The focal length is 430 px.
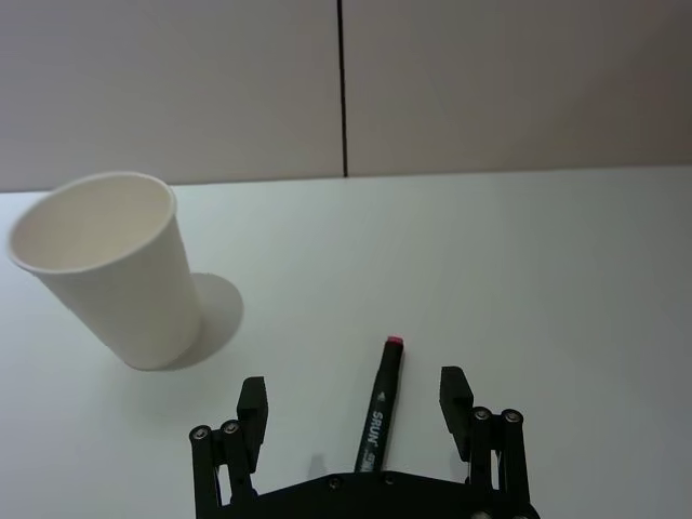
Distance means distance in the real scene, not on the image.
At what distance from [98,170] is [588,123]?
1.649 feet

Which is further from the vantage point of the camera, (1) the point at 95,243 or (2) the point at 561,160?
(2) the point at 561,160

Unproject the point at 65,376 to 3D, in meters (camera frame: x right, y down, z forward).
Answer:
(-0.201, 0.085, 0.305)

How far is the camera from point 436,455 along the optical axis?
0.26m

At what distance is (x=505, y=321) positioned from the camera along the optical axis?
330 millimetres

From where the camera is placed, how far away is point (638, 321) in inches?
12.91

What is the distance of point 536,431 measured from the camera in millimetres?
271

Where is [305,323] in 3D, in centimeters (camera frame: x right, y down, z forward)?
(-3.0, 5.0, 33.2)

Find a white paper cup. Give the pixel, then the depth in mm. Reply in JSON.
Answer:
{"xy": [115, 269], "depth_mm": 230}

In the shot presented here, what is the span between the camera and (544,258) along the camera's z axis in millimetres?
373

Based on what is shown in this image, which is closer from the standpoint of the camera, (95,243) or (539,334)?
(95,243)

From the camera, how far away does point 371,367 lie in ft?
1.00

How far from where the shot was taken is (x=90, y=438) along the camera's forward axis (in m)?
0.28

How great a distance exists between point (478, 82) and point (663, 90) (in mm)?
179

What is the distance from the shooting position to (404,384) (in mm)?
296

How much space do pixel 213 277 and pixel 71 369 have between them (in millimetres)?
122

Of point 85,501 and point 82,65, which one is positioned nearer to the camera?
point 85,501

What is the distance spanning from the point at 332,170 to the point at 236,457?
13.90 inches
